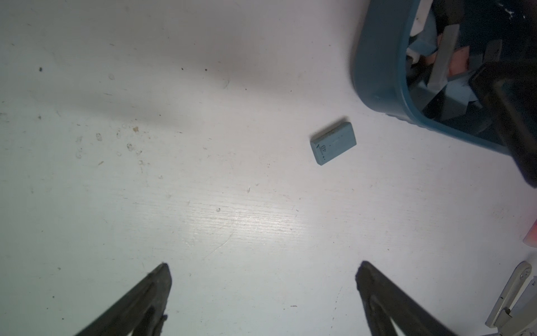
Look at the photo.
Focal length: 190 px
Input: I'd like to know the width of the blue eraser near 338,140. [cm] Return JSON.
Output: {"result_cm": 2.6}
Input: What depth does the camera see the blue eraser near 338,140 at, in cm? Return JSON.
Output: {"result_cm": 19.1}
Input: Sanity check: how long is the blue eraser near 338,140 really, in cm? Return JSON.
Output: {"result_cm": 4.7}
